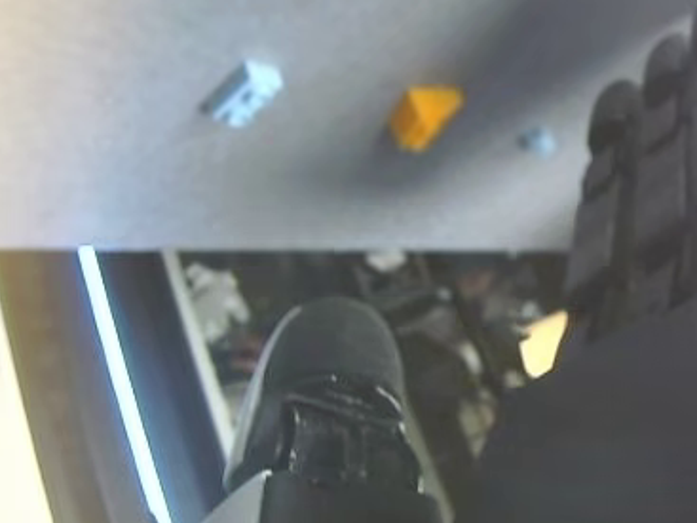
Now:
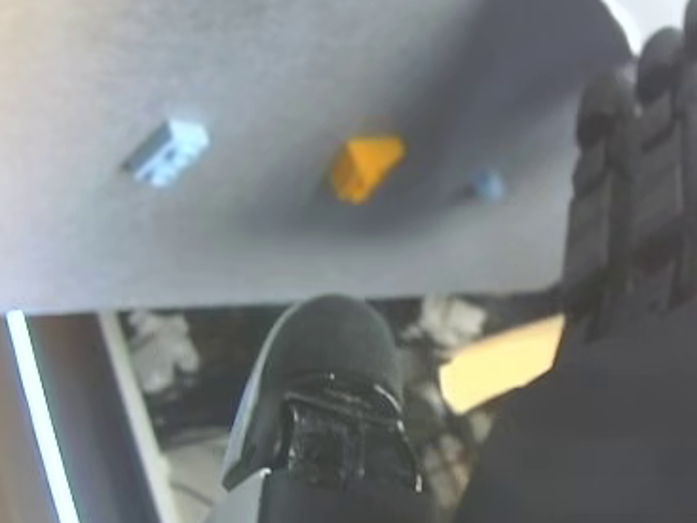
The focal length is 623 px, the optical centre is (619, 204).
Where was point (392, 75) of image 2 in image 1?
[455, 23]
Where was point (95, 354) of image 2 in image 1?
[163, 296]
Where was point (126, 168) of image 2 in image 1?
[205, 108]
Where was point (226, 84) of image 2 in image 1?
[301, 27]
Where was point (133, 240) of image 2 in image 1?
[208, 180]
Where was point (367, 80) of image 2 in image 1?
[432, 28]
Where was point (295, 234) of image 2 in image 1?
[356, 182]
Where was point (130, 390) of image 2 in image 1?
[195, 331]
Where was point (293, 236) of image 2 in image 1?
[354, 184]
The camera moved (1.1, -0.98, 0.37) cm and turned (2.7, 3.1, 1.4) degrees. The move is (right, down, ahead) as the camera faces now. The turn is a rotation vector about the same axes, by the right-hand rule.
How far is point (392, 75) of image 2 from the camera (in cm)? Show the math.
In image 1: (455, 23)
Lens distortion: small
With the camera's turn undone = (455, 23) rotated by (-2.7, -3.1, -1.4) degrees = (417, 56)
Disparity in x = 417 - 392 = 25 px
Pixels from centre = 417 - 619 = -202 px
Depth = (focal length * move right - pixels from centre * move ahead) / disparity = (623 * 1.1 - (-202) * 0.37) / 25 = (685.3 - (-74.74)) / 25 = 760.04 / 25 = 30.4 cm
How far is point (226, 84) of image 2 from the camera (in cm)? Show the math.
In image 1: (301, 27)
Lens distortion: small
With the camera's turn undone = (301, 27) rotated by (-2.7, -3.1, -1.4) degrees = (257, 62)
Disparity in x = 257 - 226 = 31 px
Pixels from centre = 257 - 619 = -362 px
Depth = (focal length * move right - pixels from centre * move ahead) / disparity = (623 * 1.1 - (-362) * 0.37) / 31 = (685.3 - (-133.94)) / 31 = 819.24 / 31 = 26.4 cm
